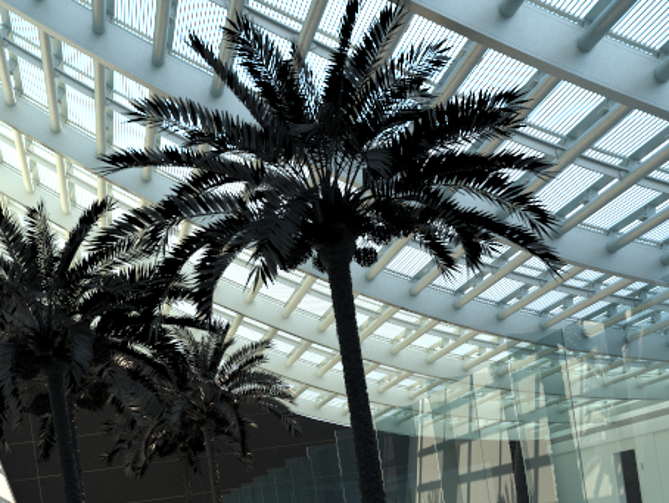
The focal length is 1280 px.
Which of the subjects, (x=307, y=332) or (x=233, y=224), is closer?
(x=233, y=224)

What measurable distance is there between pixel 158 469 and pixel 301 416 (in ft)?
17.1

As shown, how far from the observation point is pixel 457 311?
87.5 feet

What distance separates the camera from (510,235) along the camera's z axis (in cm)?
1479

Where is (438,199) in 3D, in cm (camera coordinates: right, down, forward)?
(107, -51, 1339)

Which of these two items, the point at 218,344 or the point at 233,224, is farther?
the point at 218,344

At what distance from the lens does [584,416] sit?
35.0 feet

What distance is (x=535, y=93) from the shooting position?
53.4 feet

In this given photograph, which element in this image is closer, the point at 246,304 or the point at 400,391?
the point at 246,304

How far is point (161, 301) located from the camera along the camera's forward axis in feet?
48.8

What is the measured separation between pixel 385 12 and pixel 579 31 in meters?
2.18

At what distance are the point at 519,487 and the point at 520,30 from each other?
17.2 ft

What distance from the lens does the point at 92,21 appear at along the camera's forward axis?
20328 millimetres

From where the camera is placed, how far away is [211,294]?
13.1 meters

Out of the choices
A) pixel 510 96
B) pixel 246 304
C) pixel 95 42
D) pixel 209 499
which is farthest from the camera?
pixel 209 499

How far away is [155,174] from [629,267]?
393 inches

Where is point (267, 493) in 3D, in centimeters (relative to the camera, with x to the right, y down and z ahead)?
(-160, 565, 2996)

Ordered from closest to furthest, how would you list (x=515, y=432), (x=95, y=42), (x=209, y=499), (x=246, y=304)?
(x=515, y=432) < (x=95, y=42) < (x=246, y=304) < (x=209, y=499)

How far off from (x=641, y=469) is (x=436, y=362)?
23.1 meters

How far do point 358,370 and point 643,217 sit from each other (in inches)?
287

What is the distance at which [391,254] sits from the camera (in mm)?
24352

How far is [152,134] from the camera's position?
2343cm

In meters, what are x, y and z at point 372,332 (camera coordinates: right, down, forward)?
(0.90, 1.93, 30.83)
